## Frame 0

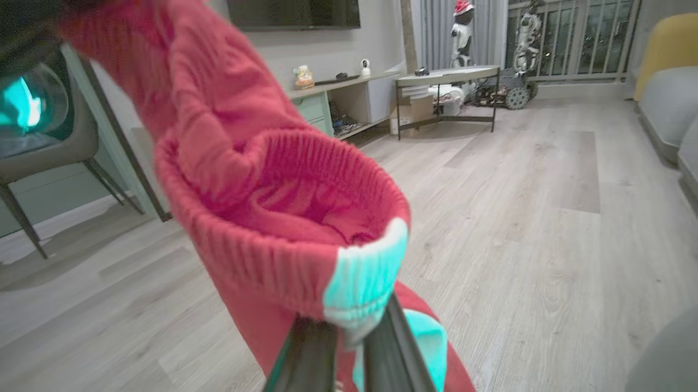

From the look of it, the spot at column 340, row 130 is 2.00 m from the camera.
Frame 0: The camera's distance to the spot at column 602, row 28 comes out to 2.52 m.
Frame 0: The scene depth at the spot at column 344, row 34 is 2.23 m.
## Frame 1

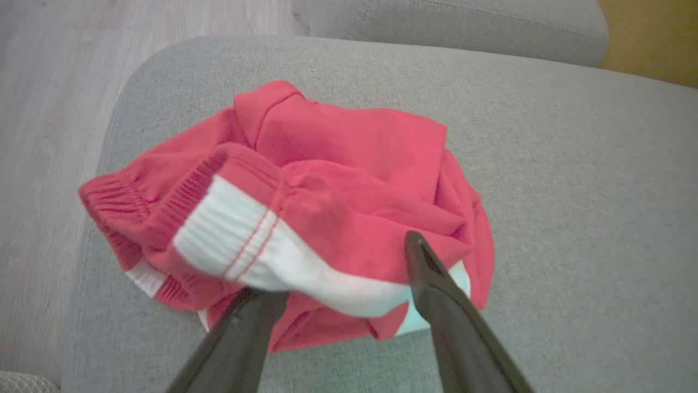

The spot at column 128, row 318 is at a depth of 0.18 m.
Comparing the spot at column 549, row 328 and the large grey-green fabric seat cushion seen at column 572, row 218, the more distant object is the large grey-green fabric seat cushion seen at column 572, row 218.
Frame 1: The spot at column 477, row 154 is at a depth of 0.29 m.
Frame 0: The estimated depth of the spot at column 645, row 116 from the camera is 1.62 m.
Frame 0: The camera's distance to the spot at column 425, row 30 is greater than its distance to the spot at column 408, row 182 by 1.64 m.
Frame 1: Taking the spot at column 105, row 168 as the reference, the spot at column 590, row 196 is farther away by 0.09 m.
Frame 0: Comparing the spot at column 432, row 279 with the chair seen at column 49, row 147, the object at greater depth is the chair seen at column 49, row 147.
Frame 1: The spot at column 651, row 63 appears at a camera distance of 0.49 m.
